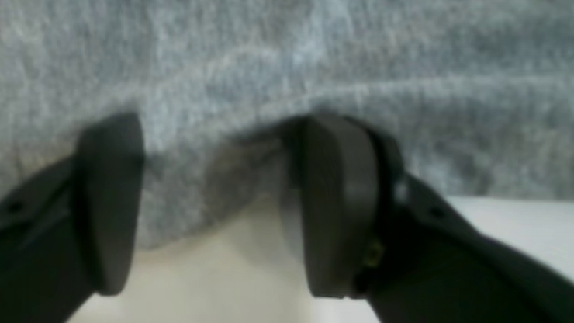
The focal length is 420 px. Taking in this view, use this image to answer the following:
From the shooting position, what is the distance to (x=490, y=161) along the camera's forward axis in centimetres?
10.6

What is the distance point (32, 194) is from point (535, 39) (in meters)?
0.118

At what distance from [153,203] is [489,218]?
3.31 inches

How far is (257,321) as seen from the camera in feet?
0.388

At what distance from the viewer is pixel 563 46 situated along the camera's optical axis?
0.110 m

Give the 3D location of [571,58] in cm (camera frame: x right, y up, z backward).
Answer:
(6.6, 2.4, -10.9)

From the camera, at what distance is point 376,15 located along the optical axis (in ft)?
0.391

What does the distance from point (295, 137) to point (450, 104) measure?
1.45 inches

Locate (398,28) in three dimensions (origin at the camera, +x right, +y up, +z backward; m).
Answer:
(0.028, 0.035, -0.116)

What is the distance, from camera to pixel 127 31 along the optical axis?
5.02 inches

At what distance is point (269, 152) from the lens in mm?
111

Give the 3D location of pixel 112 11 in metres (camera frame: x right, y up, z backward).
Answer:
(-0.056, 0.049, -0.131)

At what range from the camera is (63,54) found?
0.127m

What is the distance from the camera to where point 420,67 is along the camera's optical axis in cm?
11.1

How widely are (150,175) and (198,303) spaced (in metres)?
0.042

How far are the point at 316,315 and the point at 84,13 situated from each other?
0.386ft

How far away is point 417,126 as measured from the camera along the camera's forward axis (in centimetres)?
10.7
